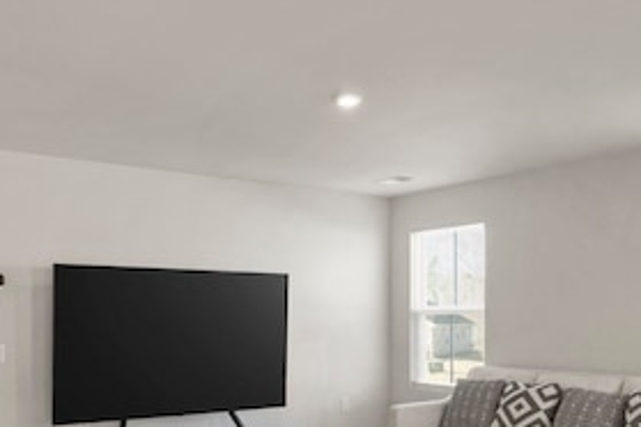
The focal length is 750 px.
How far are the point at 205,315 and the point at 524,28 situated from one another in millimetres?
3301

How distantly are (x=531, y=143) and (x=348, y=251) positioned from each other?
229cm

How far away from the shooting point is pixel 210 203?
615cm

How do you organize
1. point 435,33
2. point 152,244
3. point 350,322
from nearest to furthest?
point 435,33, point 152,244, point 350,322

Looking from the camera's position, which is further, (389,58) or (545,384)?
(545,384)

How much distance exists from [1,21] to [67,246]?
257 cm

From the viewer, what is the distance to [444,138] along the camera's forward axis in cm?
501

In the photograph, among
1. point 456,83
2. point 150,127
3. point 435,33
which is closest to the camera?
point 435,33

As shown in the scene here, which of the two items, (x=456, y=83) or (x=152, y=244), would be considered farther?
(x=152, y=244)

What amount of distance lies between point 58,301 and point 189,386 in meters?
1.15

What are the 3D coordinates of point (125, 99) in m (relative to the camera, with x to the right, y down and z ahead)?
(-1.06, -0.60, 4.16)

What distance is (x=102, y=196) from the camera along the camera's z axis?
5621 mm

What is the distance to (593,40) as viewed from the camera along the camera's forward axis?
131 inches

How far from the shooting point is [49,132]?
481 centimetres

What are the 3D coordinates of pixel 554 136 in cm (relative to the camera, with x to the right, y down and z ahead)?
(149, -47, 498)

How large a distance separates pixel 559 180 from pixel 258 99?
8.99ft

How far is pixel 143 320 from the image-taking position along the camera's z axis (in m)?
5.32

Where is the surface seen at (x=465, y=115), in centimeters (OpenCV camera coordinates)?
(83, -54, 449)

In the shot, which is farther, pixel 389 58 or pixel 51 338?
pixel 51 338

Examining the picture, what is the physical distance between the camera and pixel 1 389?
5001mm

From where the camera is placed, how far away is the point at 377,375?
7.05 m

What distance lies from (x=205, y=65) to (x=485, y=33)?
128 cm

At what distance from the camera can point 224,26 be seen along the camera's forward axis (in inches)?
125
